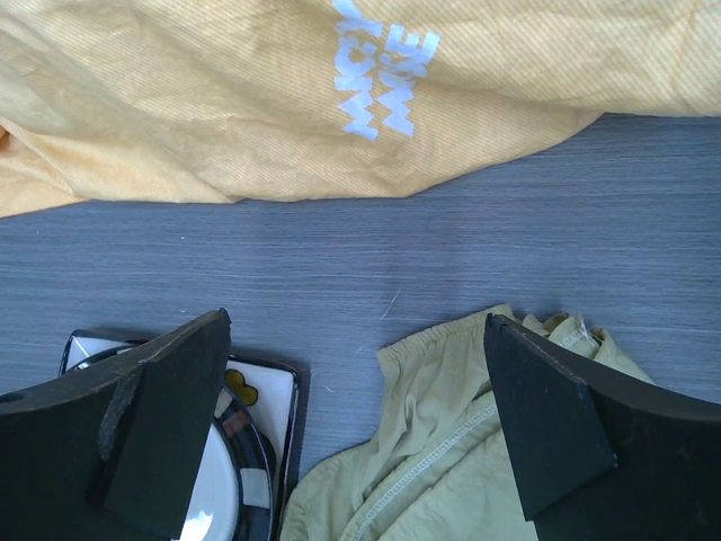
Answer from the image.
As far as I can tell, the spot at 323,477 is 0.324 m from the camera.
The estimated distance from the spot at 285,189 to the spot at 109,90 is 0.131 m.
How much farther the spot at 527,319 is than the spot at 188,459 from the camera: 0.180 m.
